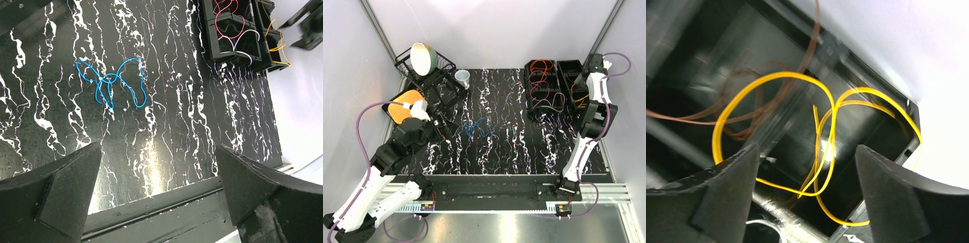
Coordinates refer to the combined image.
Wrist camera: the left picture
1. From where the camera stands, is the surface at (254,82) or the surface at (153,195) closer?
the surface at (153,195)
2. From where the camera stands, is the surface at (298,8) or the surface at (250,222) closer?
the surface at (250,222)
3. From where the camera stands, is the surface at (253,211) or the surface at (12,31) closer?
the surface at (253,211)
4. Find the depth of the surface at (177,143).
494 mm
5. If I drew a straight line from the surface at (253,211) to the surface at (254,82), how long would it be?
729 mm
